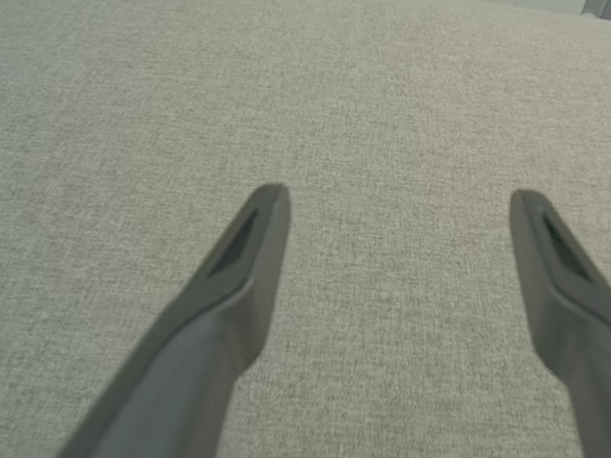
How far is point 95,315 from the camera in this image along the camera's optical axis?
19.9 cm

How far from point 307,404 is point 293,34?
0.718ft

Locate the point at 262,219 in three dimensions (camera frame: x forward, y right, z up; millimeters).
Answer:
(100, -7, 2)

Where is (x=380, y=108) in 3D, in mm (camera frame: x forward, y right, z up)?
(274, 38, 61)

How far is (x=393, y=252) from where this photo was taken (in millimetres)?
216

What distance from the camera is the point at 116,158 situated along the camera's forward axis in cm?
24.6

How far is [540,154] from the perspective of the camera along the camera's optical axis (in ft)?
0.841

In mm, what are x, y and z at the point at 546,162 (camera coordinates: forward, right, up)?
(252, 116, 31)

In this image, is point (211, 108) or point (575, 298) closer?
point (575, 298)

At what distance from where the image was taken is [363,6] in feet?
1.147

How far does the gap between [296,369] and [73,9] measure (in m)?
0.260

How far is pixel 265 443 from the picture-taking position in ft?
0.571

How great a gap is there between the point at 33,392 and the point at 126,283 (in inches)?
1.70

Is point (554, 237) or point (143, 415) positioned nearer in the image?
point (143, 415)

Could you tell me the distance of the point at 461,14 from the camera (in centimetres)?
35.0

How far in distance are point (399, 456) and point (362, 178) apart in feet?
0.375

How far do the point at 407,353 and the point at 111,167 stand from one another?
14.4 centimetres

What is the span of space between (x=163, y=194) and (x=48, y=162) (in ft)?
0.173

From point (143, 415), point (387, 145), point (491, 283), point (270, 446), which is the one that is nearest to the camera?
point (143, 415)

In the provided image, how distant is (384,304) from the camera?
0.202 metres

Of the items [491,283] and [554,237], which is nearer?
[554,237]

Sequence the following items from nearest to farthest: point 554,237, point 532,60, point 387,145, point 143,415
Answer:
point 143,415
point 554,237
point 387,145
point 532,60

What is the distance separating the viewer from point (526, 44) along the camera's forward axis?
1.069ft
